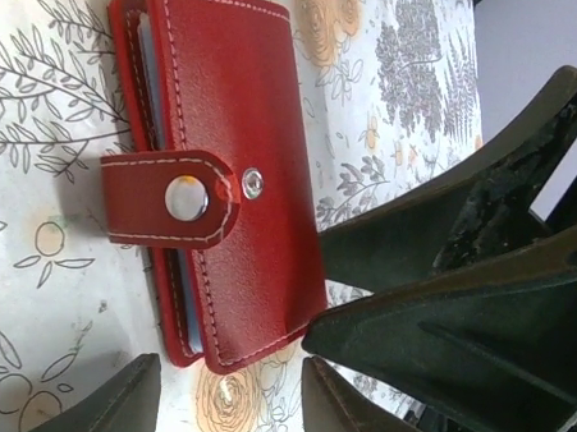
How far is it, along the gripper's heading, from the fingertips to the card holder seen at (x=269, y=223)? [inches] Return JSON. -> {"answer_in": 1.6}
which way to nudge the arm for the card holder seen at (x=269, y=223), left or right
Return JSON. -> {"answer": "right"}
